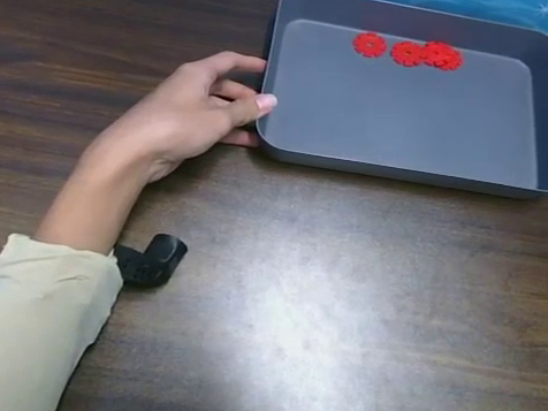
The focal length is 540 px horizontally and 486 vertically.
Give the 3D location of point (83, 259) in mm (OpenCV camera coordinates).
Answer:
(-111, 34, 331)

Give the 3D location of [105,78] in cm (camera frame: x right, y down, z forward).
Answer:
(-14.2, -12.0, 46.7)

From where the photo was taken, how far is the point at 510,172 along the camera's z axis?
471 mm

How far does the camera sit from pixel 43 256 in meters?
0.326

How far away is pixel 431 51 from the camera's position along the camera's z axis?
1.658ft

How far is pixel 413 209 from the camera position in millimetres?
453

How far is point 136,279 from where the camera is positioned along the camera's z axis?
381mm

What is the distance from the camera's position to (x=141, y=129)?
350mm

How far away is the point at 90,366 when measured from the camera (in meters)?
0.390

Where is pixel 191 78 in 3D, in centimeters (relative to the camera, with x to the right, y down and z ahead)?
(-5.9, -10.1, 38.8)

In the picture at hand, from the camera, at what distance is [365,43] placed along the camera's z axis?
0.502 m

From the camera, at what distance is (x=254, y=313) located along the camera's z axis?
1.356 ft

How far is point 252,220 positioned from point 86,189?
0.141 meters

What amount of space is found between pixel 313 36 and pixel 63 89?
0.225 m

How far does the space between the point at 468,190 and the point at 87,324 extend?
32.0 cm
